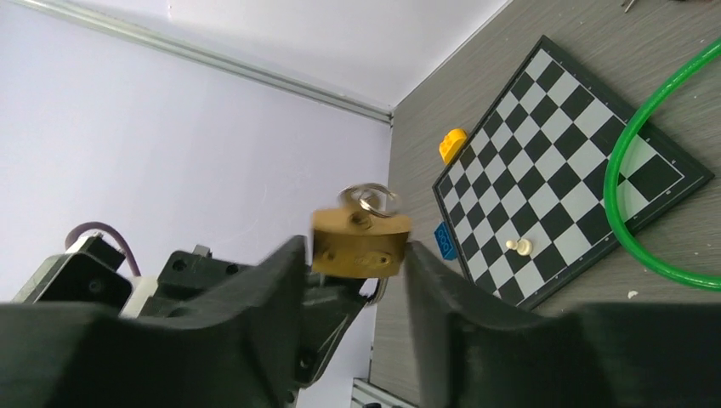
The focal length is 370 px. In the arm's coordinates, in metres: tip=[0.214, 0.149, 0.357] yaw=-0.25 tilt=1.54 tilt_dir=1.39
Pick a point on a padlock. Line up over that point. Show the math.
Padlock: pixel (361, 233)
Spot straight below the gripper: (354, 246)
Error right in the image: about 0.014 m
Error up in the image: about -0.001 m
Image right, in the arm's axes = (cos(yaw), sin(yaw)) = (cos(-0.25), sin(-0.25)) = (0.969, -0.247)
Image up, in the arm's axes = (-sin(yaw), cos(yaw)) = (0.247, 0.969)
Move = error right * image right + error up * image up = 0.014 * (0.969, -0.247) + (-0.001) * (0.247, 0.969) = (0.013, -0.004) m
Target = tip + move = (0.214, 0.149) + (0.013, -0.004) = (0.227, 0.145) m
Distance to move = sqrt(0.013^2 + (-0.004)^2) = 0.014 m
Lined up before moving (within 0.02 m)? 0.014 < 0.02, so yes
